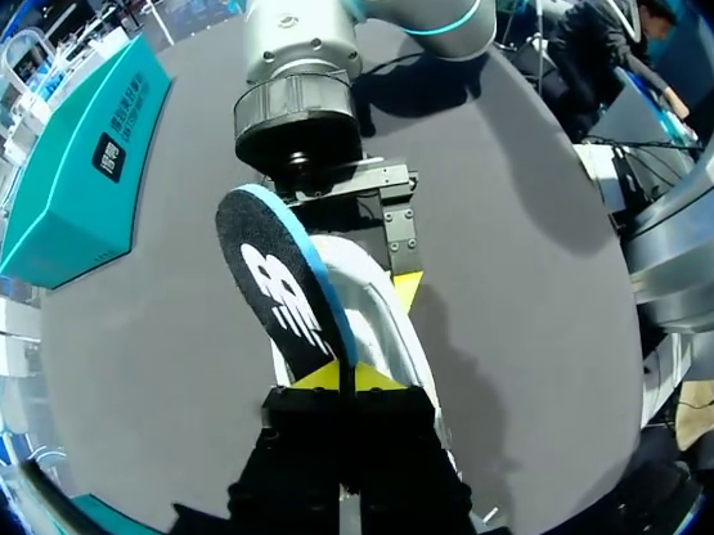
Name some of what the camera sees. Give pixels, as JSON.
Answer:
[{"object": "insole", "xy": [282, 292]}, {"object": "shoe", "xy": [396, 342]}]

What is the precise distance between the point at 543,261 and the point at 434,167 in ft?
0.490

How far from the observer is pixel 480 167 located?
25.8 centimetres

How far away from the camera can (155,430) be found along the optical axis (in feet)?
0.670

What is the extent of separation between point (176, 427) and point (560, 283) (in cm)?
42.9

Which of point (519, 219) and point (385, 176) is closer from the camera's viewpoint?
point (385, 176)

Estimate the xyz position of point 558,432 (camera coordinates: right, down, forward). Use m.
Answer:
(0.207, 0.172, 0.182)

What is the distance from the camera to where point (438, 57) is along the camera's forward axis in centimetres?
22.4

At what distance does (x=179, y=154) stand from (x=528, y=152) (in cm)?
45.0

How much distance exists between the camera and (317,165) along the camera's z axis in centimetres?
16.2

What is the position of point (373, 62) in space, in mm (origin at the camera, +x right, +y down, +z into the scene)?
(23, -293, 309)

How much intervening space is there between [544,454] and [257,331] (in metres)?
0.315

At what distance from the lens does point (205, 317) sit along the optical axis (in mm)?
234

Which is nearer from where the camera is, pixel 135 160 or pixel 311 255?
pixel 311 255

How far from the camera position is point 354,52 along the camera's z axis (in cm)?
15.7

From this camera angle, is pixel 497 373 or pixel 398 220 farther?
pixel 497 373

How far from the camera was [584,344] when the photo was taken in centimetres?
20.3

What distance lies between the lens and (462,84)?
29.1 centimetres
